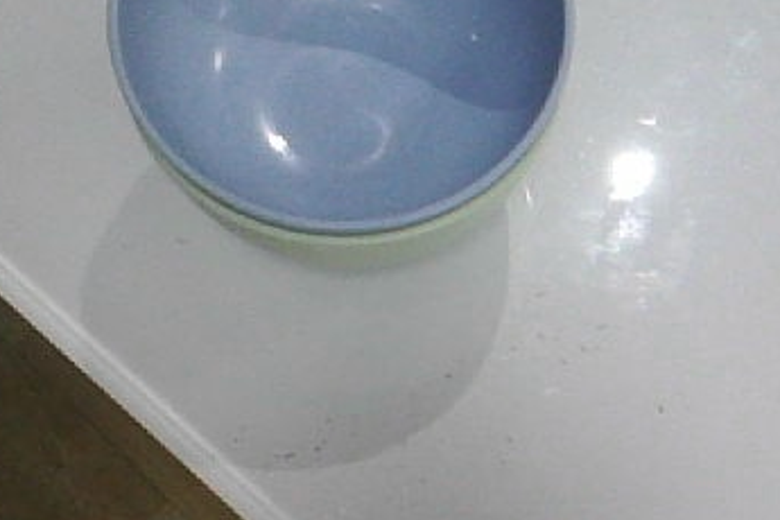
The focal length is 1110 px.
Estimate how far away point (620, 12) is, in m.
0.434
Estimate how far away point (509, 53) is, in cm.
36.5
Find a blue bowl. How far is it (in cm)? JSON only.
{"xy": [338, 5], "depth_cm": 39.2}
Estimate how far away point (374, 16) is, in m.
0.393
